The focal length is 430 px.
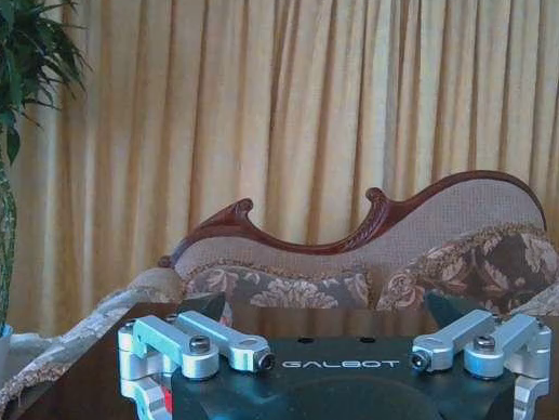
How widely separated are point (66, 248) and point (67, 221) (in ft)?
0.468

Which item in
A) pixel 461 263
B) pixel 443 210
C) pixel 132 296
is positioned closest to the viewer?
pixel 132 296

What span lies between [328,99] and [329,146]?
0.855 feet

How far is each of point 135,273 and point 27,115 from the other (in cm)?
96.9

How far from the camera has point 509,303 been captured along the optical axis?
5.049 feet

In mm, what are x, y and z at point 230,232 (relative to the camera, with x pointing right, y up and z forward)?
(-200, -91, 1795)

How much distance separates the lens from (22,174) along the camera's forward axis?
7.456ft

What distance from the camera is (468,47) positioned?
234.3 cm

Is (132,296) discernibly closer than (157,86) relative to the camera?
Yes

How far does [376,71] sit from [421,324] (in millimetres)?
1950

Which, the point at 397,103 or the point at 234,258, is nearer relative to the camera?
the point at 234,258

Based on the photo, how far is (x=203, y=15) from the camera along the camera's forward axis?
2255mm

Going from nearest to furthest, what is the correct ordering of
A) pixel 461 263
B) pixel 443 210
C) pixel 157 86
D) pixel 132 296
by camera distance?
pixel 132 296
pixel 461 263
pixel 443 210
pixel 157 86

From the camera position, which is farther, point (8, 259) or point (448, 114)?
point (448, 114)

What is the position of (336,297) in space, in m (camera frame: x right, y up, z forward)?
(0.215, -0.324, 1.587)

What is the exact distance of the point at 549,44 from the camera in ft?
7.730

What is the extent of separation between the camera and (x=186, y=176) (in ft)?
7.558

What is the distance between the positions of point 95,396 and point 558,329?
0.608 metres

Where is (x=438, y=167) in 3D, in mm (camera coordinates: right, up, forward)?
(918, 247, 2404)

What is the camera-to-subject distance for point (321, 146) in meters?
2.341

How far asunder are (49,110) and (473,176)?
6.886ft

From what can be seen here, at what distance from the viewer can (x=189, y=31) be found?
2.257 metres

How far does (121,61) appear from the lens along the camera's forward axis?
2250 mm
